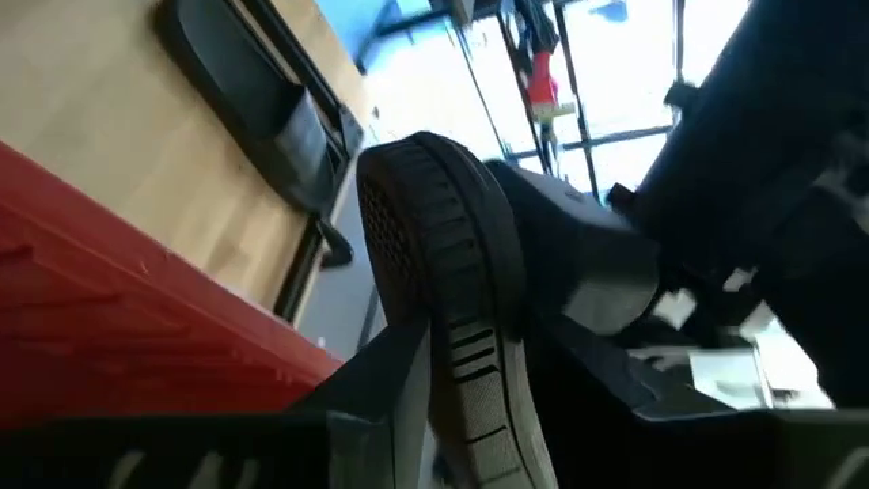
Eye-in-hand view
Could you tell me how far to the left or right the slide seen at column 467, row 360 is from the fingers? 0.004 metres to the left
